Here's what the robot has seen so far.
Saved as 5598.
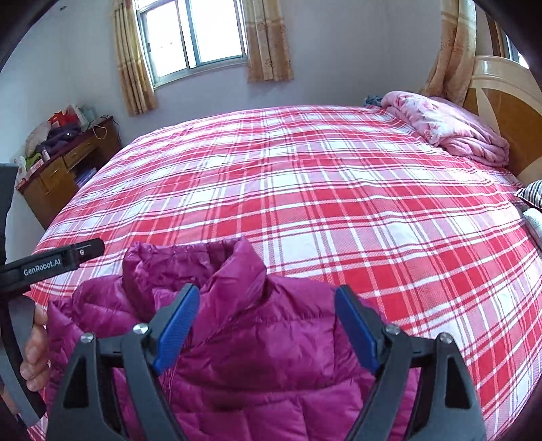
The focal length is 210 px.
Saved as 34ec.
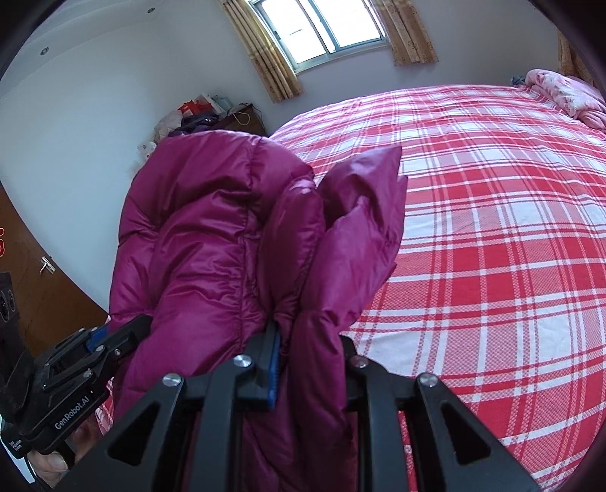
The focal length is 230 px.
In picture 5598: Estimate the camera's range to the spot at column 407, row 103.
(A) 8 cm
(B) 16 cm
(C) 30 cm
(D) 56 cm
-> D
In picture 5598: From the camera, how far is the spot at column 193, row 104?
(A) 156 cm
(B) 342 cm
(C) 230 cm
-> A
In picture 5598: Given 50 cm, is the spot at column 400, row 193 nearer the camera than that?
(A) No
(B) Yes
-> B
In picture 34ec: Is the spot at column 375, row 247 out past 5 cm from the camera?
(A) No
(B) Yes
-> B
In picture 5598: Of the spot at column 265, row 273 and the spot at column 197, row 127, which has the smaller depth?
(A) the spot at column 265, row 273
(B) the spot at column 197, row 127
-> A
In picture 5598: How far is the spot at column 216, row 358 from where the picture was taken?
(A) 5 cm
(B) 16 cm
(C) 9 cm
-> B
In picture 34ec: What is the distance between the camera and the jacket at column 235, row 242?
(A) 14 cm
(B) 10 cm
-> A
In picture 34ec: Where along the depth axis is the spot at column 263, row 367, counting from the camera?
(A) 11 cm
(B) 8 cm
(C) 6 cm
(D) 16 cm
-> B
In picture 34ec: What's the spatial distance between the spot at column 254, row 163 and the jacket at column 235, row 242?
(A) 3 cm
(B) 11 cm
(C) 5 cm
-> C
